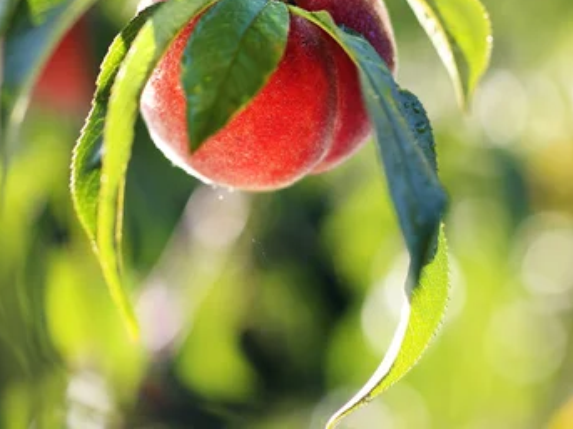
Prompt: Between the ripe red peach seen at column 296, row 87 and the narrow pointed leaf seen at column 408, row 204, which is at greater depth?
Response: The ripe red peach is the more distant one.

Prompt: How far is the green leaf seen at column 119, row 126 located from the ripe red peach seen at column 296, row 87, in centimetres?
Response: approx 9.3 centimetres

